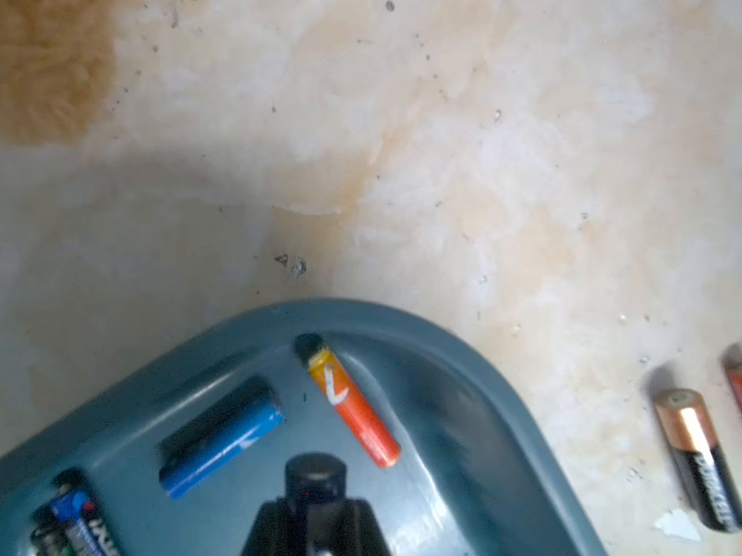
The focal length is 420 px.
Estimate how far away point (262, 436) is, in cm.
14.1
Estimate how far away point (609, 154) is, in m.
0.154
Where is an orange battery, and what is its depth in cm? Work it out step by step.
Location: (330, 376)
Endpoints: (314, 353), (393, 464)
Apparent size = √((393 - 314)² + (464 - 353)²) = 136 px
Actual size ≈ 4.4 cm
Depth = focal length × actual size / apparent size = 420 × 4.4 / 136 = 13.6 cm
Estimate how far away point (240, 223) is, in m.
0.141
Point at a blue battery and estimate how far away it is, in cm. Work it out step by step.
Location: (250, 425)
Endpoints: (163, 489), (276, 405)
Apparent size = √((276 - 163)² + (489 - 405)²) = 141 px
Actual size ≈ 4.1 cm
Depth = focal length × actual size / apparent size = 420 × 4.1 / 141 = 12.2 cm
